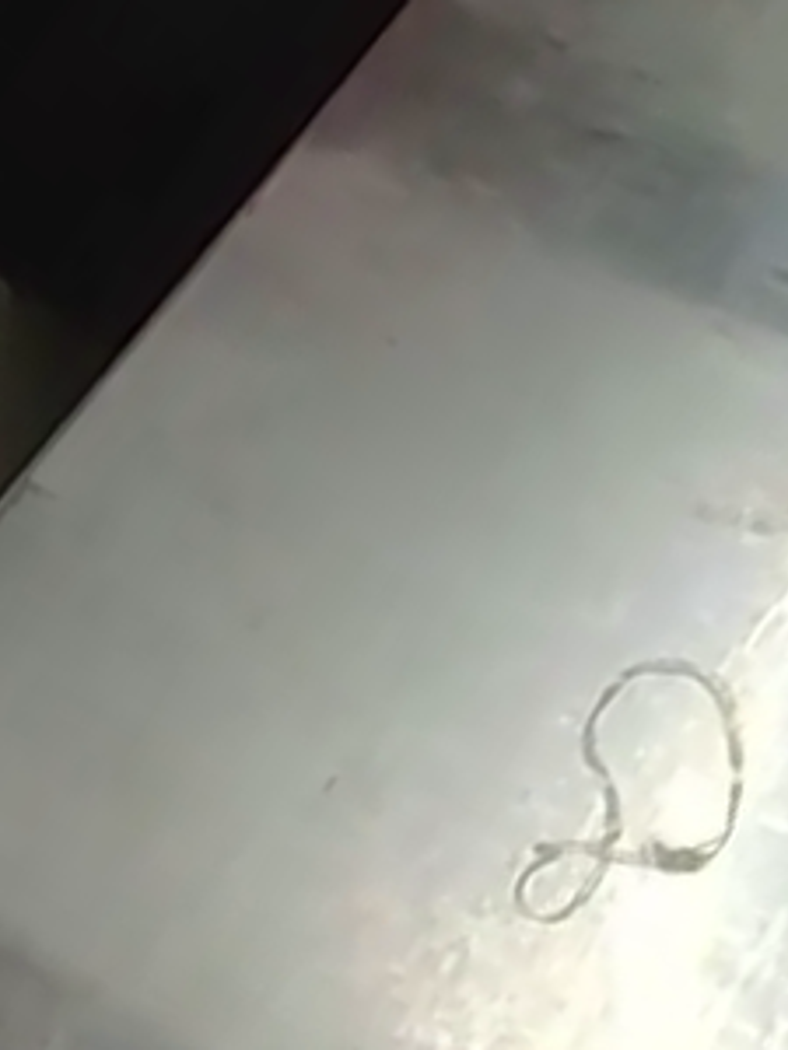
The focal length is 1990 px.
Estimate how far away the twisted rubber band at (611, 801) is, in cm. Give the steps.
Edges: (671, 658), (555, 923)
Physical size ≈ 5.2 cm
Size in the image = sqrt((671 - 555)^2 + (923 - 658)^2) = 289 px
Distance = focal length * physical size / size in the image = 1990 * 5.2 / 289 = 35.8 cm
